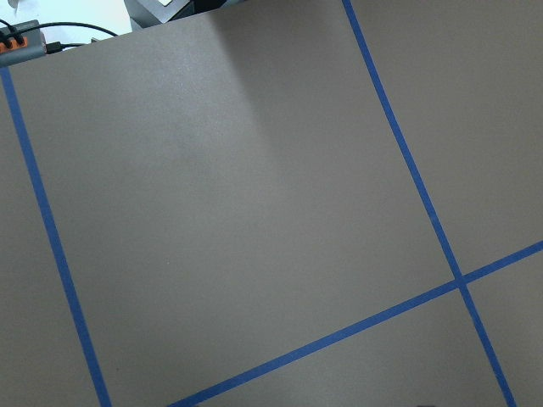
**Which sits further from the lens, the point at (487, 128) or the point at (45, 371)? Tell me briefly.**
Looks like the point at (487, 128).

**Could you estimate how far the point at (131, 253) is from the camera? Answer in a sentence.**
That's 41.1 centimeters.

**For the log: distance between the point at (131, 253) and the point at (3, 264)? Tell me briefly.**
Around 12.4 centimeters, point to point.

